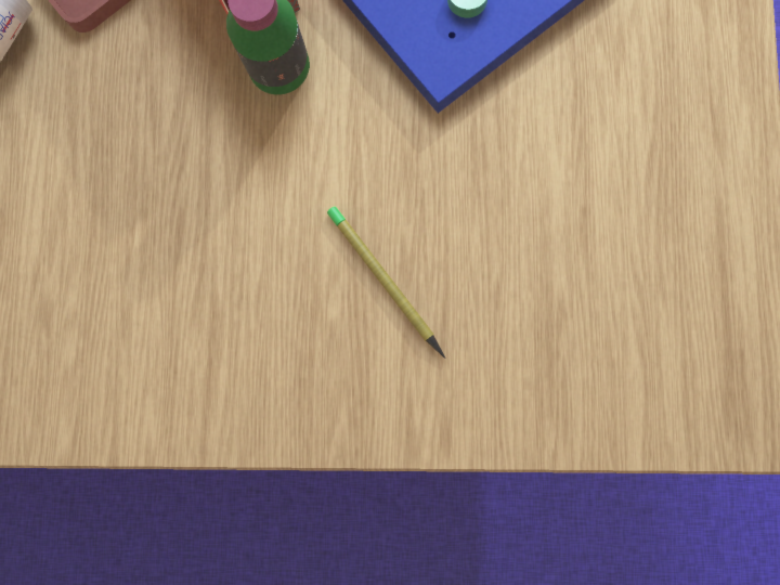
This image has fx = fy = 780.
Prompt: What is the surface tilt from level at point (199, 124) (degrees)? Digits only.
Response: 0

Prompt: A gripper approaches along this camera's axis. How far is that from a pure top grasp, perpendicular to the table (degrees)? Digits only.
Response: 9

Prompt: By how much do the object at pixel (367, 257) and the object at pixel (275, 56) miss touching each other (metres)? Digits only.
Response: 0.097

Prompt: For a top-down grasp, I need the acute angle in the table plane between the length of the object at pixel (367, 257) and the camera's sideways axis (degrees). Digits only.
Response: 53

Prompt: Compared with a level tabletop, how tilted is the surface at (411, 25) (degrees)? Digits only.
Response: 0

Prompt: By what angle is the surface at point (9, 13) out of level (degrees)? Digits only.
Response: 79

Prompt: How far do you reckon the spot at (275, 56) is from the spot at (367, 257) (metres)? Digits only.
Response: 0.152

